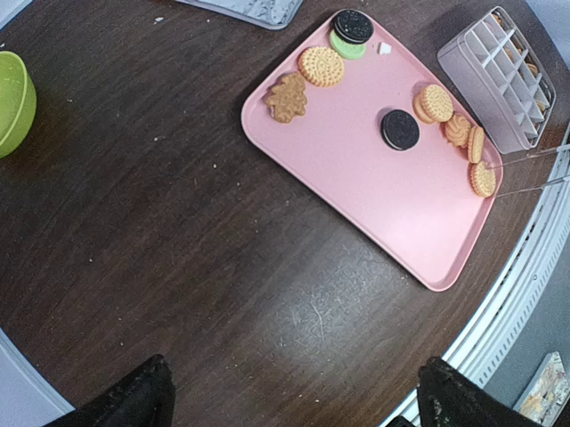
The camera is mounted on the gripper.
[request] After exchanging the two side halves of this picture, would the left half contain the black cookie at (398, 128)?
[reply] yes
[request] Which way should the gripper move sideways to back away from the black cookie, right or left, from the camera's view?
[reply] left
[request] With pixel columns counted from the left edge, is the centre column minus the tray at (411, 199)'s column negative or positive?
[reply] negative
